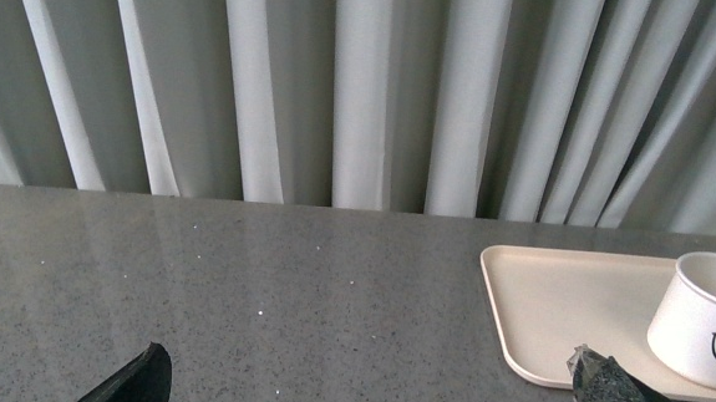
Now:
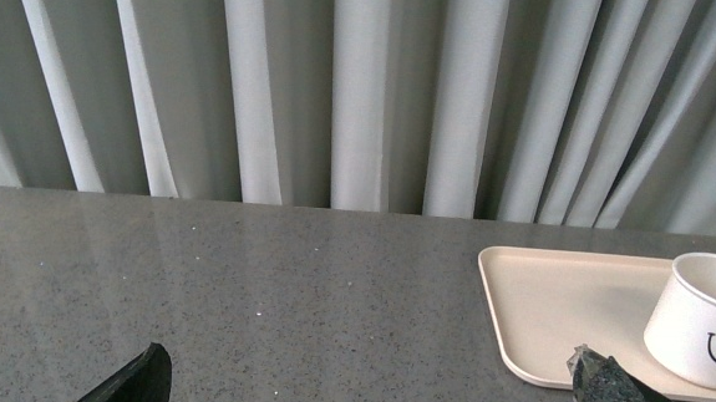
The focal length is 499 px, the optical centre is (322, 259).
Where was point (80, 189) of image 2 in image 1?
[80, 188]
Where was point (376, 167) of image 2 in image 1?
[378, 166]
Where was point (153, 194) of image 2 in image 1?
[154, 193]
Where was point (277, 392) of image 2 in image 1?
[278, 391]
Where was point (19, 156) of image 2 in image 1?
[20, 154]
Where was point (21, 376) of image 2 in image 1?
[22, 375]
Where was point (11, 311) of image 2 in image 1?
[12, 310]
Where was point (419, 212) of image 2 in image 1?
[420, 211]
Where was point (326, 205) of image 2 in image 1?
[328, 204]
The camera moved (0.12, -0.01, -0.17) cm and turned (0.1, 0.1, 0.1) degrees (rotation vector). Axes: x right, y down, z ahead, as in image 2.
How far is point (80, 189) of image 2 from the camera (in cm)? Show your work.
Same point in image 1: (80, 188)
Lens distortion: small
With the camera's turn undone = (80, 188) rotated by (-0.1, -0.1, -0.1) degrees = (79, 189)
Disparity in x = 79 - 80 = -1 px, too small to triangulate
Depth by eye ≈ 74.1 cm
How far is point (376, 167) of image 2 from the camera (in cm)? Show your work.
Same point in image 1: (378, 166)
Lens distortion: small
With the camera's turn undone = (378, 166) rotated by (-0.1, -0.1, -0.1) degrees = (377, 167)
Disparity in x = 377 - 376 = 1 px, too small to triangulate
Depth by eye ≈ 66.0 cm
